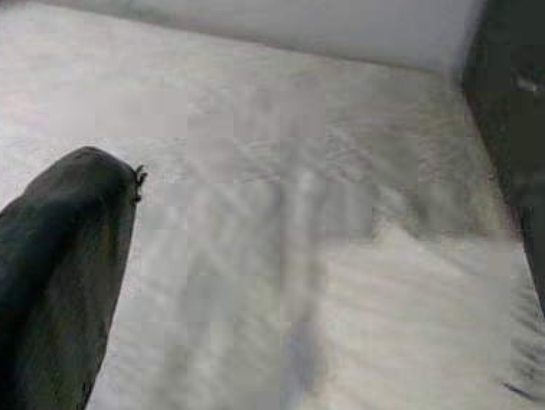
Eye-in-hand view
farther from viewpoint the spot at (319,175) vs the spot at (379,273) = spot at (319,175)
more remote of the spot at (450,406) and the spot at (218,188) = spot at (218,188)
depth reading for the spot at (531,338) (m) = 0.451
